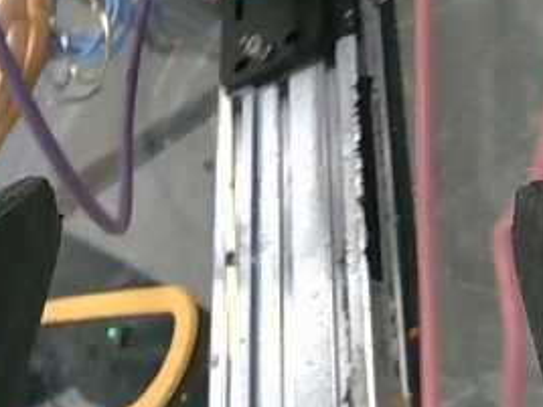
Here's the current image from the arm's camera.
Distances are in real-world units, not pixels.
line length the spot at pixel (454,399) to the spot at pixel (329,381)	5.7 centimetres
far object the spot at pixel (17,19) vs the spot at pixel (329,381)	the spot at pixel (17,19)
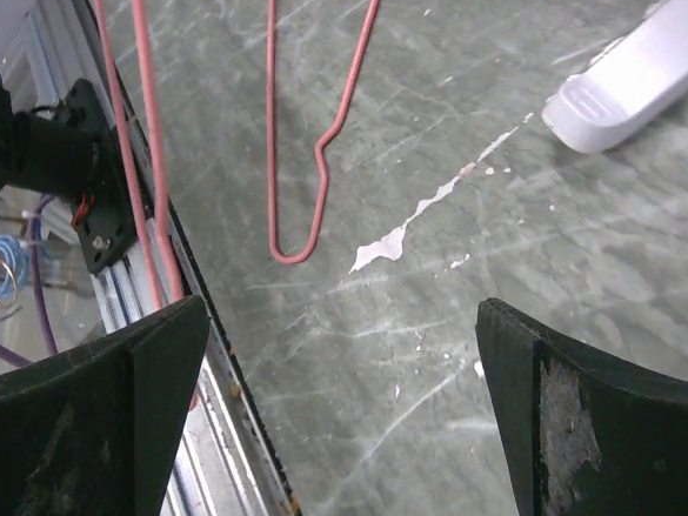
line length the spot at pixel (153,276) to the spot at pixel (205,133)	11.7 centimetres
far object the spot at pixel (248,132) vs the spot at pixel (382,316)	the spot at pixel (248,132)
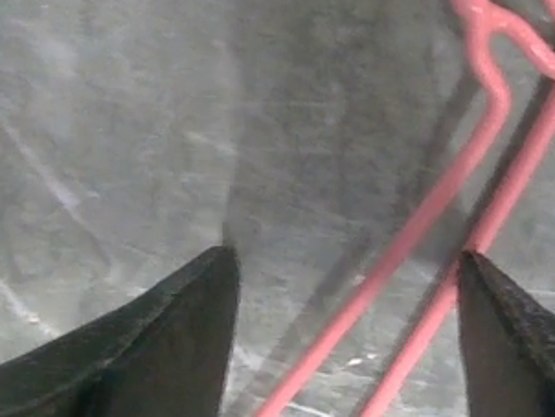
line length the spot at pixel (151,232) to the spot at pixel (287,274)	3.0 centimetres
far object the spot at pixel (522,81) vs the spot at pixel (67,199)	the spot at pixel (67,199)
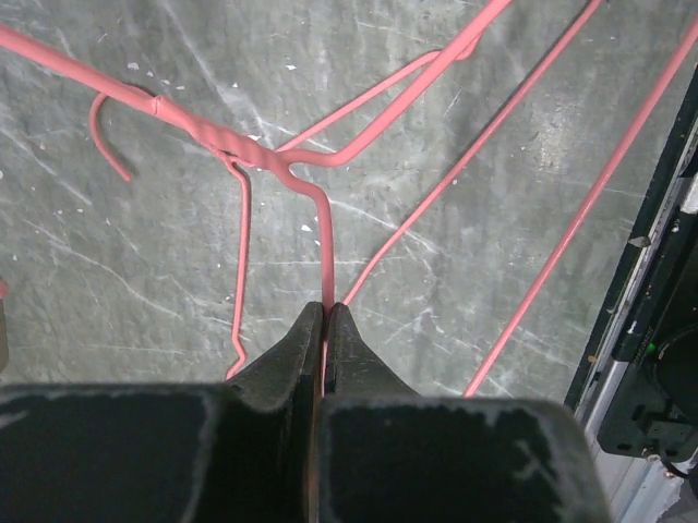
line length the spot at pixel (669,201) to the spot at pixel (648,420)	16.4 centimetres
far object the spot at pixel (488,355) vs the spot at pixel (273,82)	the spot at pixel (488,355)
